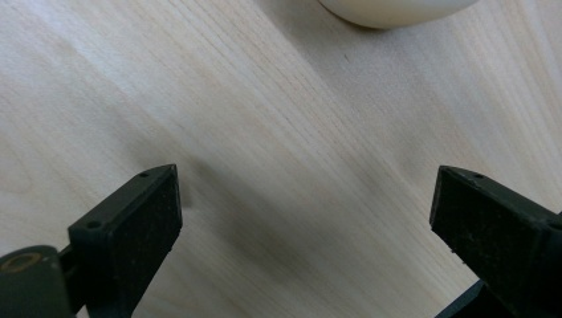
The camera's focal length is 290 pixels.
Q1. Which of these is closer to the viewer: the spot at (395, 300) or the spot at (370, 123)?
A1. the spot at (370, 123)

Q2. Can you tell if the spot at (73, 97) is more than 5.7 centimetres away from the camera? (Y/N)
A2. Y

Q3. Quick one: the spot at (183, 260) nearer the lens than the spot at (65, 102)? (Y/N)
A3. N

